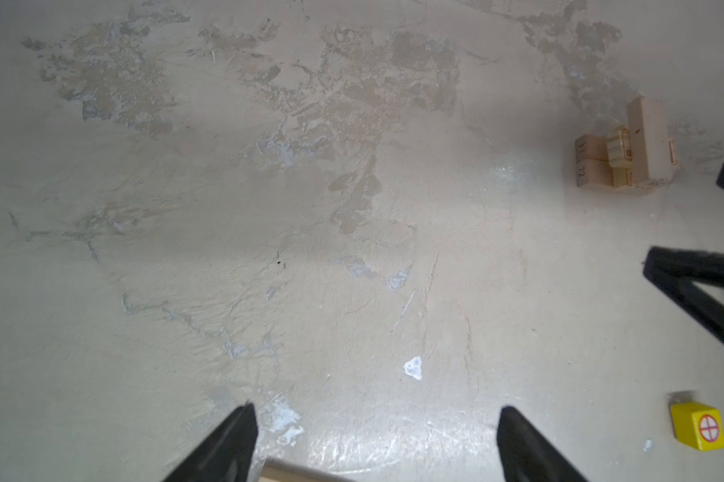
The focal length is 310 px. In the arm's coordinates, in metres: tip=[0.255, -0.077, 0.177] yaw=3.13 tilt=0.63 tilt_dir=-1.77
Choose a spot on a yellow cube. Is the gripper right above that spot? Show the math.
Yellow cube: pixel (698, 428)
Going straight down, the gripper lands at: (347, 316)
Offset right in the image ~ 0.306 m
Offset up in the image ~ -0.093 m
Image right, in the arm's axes = (cos(yaw), sin(yaw)) = (cos(3.13), sin(3.13)) = (-1.000, 0.012)
Image up, in the arm's axes = (-sin(yaw), cos(yaw)) = (-0.012, -1.000)
Move = offset right * image right + offset up * image up = 0.306 * (-1.000, 0.012) + (-0.093) * (-0.012, -1.000) = (-0.305, 0.097) m
New position = tip + move = (0.255, -0.077) + (-0.305, 0.097) = (-0.050, 0.020) m
Distance to move = sqrt((-0.305)**2 + 0.097**2) = 0.320 m
Lined up (within 0.02 m)? 0.320 >= 0.02, so no
